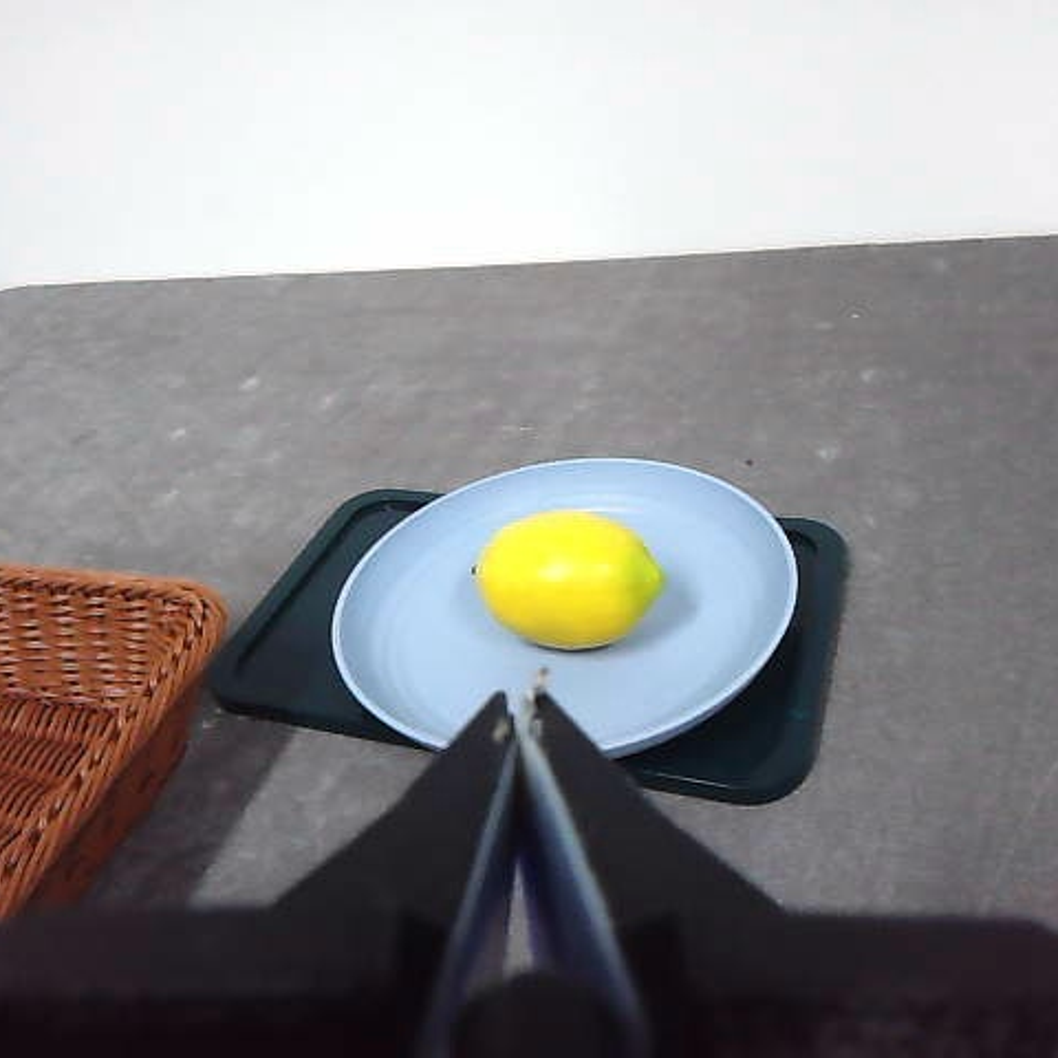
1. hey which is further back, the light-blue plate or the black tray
The light-blue plate.
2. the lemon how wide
roughly 0.066 metres
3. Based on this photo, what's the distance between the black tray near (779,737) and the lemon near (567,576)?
Close to 0.099 metres.
